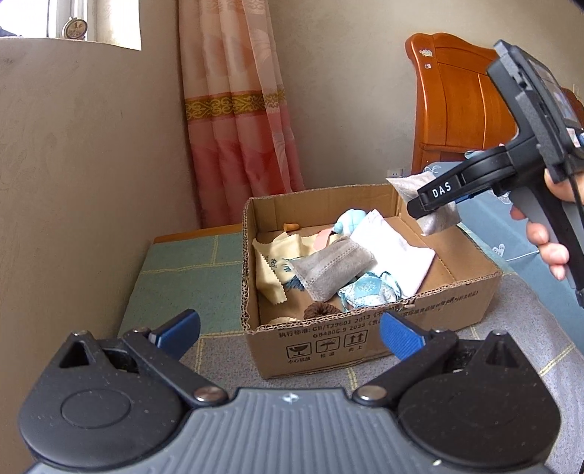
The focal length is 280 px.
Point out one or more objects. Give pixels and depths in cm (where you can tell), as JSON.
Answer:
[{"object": "grey pouch", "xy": [331, 268], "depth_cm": 29.9}, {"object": "white cloth", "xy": [394, 250], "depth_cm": 33.4}, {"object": "cream cloth", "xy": [271, 268]}, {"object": "open cardboard box", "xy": [372, 332], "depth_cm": 21.5}, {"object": "light-blue toy", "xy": [351, 220], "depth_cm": 36.3}, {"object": "brown hair tie", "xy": [323, 311]}]

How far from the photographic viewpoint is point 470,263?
0.266 metres

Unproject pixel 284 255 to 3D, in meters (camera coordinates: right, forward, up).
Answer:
(-0.010, 0.348, -0.023)

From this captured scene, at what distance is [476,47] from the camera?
35.36 inches

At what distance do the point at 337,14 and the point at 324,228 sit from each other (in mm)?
1063

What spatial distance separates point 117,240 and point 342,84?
109.5 cm

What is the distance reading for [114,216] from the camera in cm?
33.4

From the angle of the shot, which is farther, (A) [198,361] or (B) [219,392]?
(A) [198,361]

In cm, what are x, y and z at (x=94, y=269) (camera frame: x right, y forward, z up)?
(-23.7, 27.0, -3.7)

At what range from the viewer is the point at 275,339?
0.198 metres

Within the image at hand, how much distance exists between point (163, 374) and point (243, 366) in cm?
20.4

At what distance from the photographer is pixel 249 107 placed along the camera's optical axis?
72.3cm

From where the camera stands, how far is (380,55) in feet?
3.291

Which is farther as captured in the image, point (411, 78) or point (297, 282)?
point (411, 78)

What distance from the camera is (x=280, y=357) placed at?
0.698 feet

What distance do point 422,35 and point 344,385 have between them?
1.355m

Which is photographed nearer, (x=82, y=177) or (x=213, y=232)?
(x=82, y=177)

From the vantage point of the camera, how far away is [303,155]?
1.210 metres
